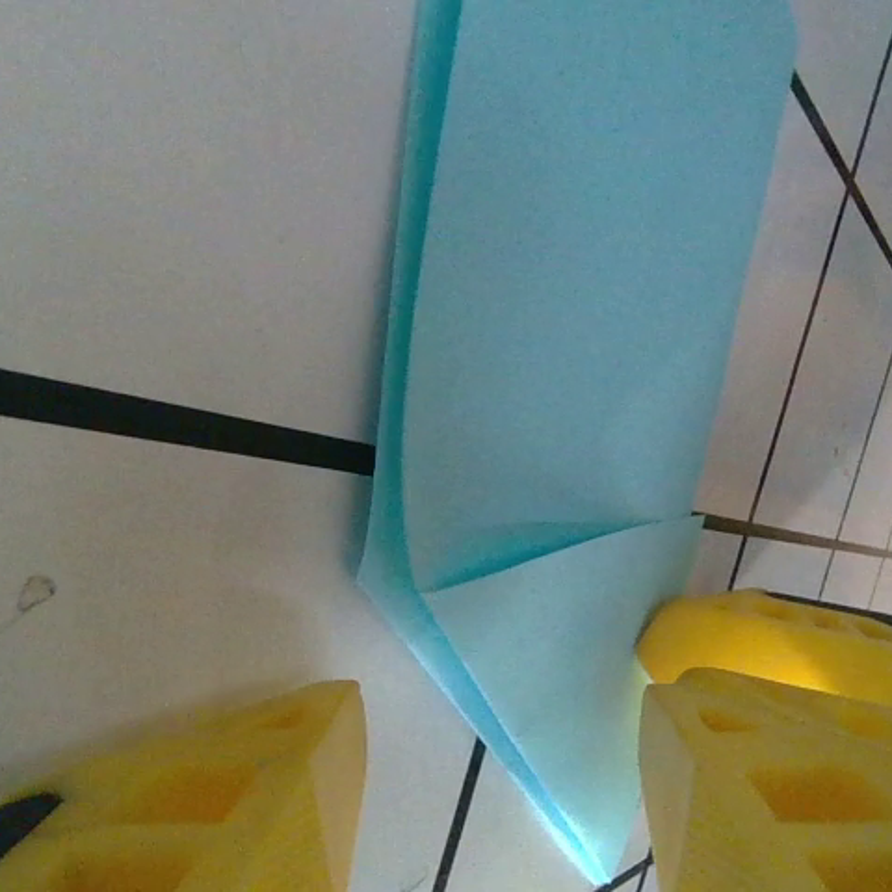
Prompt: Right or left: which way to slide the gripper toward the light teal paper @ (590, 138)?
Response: right

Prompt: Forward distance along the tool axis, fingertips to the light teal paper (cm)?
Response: 5.4cm

